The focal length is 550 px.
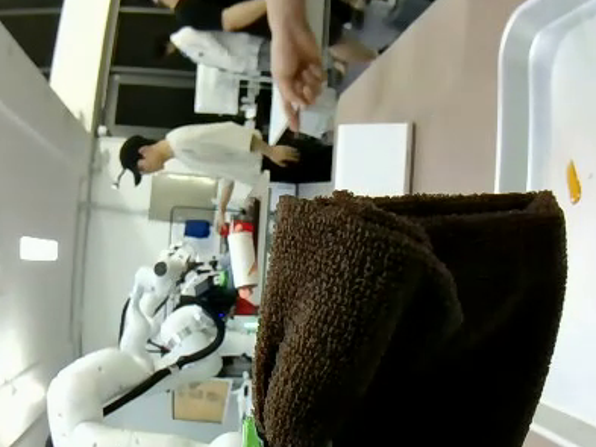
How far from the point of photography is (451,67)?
0.669 metres

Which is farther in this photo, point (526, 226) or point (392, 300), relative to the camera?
point (526, 226)

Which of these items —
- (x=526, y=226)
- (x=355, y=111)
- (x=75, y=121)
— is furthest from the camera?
(x=75, y=121)

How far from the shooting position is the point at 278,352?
0.120 metres

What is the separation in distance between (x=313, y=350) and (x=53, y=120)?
5222 mm

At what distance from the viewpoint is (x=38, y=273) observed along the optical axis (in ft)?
14.856

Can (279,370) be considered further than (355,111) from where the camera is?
No

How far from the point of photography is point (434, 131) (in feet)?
2.344

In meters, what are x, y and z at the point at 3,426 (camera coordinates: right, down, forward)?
(-2.228, 1.498, 3.583)

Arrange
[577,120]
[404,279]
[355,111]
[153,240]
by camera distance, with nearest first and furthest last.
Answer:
[404,279] < [577,120] < [355,111] < [153,240]

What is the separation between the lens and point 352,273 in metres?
0.108

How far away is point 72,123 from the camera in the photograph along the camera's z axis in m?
5.409

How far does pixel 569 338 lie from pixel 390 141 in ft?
1.469

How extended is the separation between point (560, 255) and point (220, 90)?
17.953 feet

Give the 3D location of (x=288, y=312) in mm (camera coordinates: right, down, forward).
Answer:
(-2, 19, 118)

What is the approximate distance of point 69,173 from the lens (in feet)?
17.803

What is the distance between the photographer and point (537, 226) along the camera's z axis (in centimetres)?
12.8

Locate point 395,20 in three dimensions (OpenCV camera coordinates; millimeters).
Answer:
(439, -919, 2370)

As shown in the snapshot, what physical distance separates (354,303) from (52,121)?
17.149 ft

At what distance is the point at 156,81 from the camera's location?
21.708ft

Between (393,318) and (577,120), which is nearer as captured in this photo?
(393,318)

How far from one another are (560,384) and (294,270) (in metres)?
0.368
